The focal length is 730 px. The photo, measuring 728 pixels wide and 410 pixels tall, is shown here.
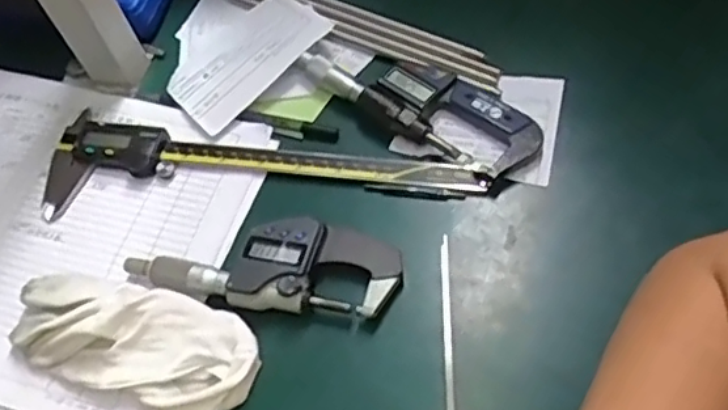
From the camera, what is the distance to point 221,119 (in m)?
0.478

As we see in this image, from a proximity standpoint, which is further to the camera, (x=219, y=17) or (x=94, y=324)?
(x=219, y=17)

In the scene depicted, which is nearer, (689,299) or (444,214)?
(689,299)

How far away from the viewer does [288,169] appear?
0.459 m

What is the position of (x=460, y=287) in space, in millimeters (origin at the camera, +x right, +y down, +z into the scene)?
(54, 46, 406)

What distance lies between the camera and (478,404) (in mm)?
378

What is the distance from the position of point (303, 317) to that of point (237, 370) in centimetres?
4.6

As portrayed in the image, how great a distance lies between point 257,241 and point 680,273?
223mm

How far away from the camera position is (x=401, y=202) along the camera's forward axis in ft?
1.445

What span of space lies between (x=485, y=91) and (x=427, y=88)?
3.7 centimetres

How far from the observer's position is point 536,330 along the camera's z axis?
40.0 centimetres

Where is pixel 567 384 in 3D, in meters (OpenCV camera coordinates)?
(0.107, 0.094, 0.384)

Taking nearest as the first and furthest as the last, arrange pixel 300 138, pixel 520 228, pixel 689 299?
pixel 689 299, pixel 520 228, pixel 300 138

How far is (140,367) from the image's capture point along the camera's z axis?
0.392 metres

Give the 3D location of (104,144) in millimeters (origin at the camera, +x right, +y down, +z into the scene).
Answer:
(-167, -39, 473)

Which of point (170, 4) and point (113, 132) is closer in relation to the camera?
point (113, 132)

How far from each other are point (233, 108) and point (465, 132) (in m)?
0.151

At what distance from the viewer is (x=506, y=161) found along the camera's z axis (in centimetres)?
43.3

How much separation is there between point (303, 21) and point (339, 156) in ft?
0.344

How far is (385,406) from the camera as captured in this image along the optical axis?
1.293 feet

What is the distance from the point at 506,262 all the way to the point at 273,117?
17.9 cm

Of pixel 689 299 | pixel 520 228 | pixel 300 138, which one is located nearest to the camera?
pixel 689 299

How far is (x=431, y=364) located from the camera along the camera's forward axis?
0.395m
